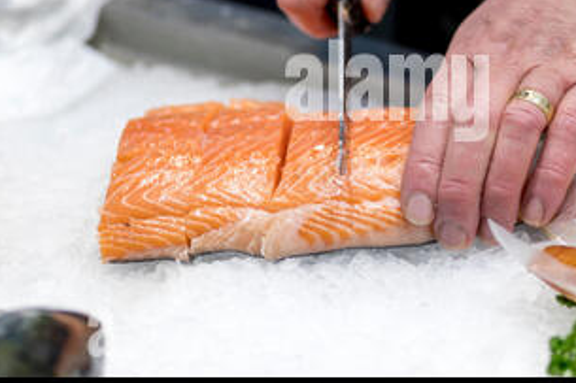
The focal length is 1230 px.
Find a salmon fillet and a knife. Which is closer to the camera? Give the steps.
Salmon fillet: pixel (254, 183), depth: about 75.3 cm
Knife: pixel (346, 33), depth: about 83.1 cm
Comparison: 75.3 < 83.1
Closer to the camera: salmon fillet
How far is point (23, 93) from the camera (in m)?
0.893
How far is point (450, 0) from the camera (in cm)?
110.3
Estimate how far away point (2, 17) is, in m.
0.934
